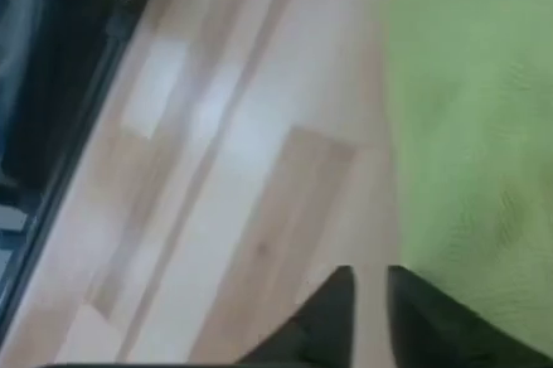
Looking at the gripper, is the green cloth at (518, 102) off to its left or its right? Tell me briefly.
Right, I think.
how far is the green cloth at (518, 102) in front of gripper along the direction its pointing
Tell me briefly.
1.6 inches along the approach axis.
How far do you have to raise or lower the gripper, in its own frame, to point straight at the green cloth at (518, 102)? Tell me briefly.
Target offset 1.7 inches up.
